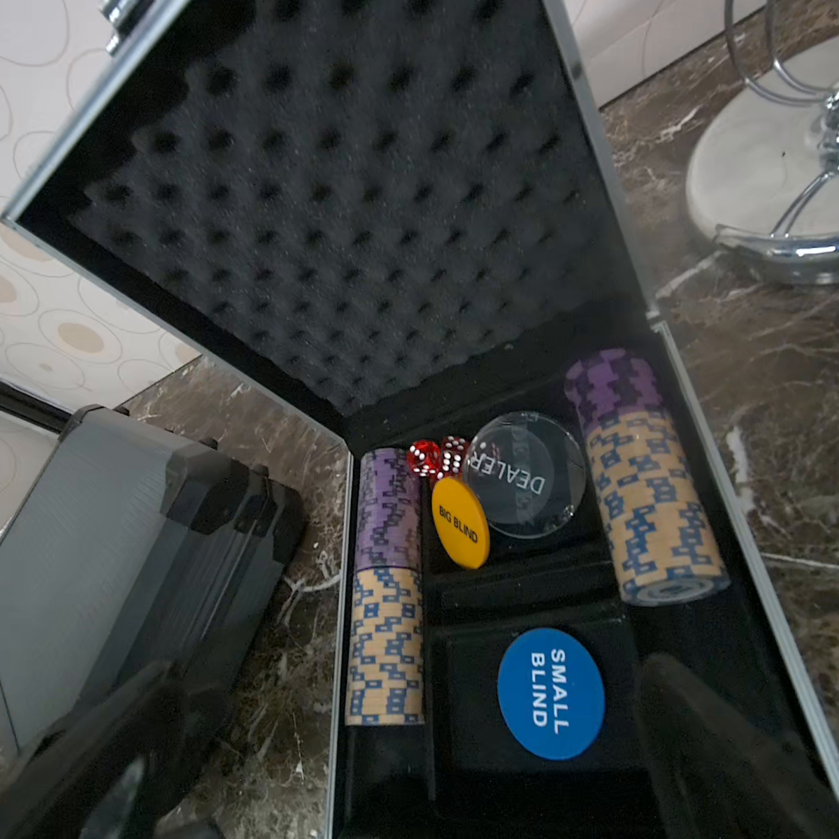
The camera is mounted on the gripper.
Laterally, the dark case seen at 331,179 lies away from the gripper tips by 33 mm left.
Counting only the direction the gripper points, the dark case seen at 331,179 is ahead of the jaw tips by 149 mm.
In the gripper frame, the dark case seen at 331,179's up/down displacement from the approach line is 83 mm up.
